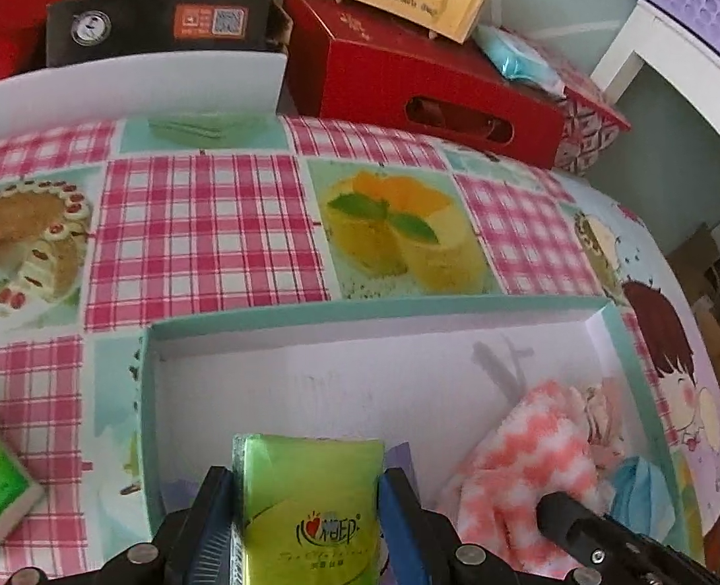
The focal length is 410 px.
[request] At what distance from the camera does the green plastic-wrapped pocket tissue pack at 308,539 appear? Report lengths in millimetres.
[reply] 98 mm.
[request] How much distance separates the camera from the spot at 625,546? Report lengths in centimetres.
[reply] 9.9 cm.
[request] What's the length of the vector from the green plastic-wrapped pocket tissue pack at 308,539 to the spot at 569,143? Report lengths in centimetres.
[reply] 67.8 cm.
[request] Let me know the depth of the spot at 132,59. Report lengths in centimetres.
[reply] 24.7 cm.
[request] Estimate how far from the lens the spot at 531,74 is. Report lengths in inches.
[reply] 17.1 in.
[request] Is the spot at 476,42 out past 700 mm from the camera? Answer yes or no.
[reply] No.
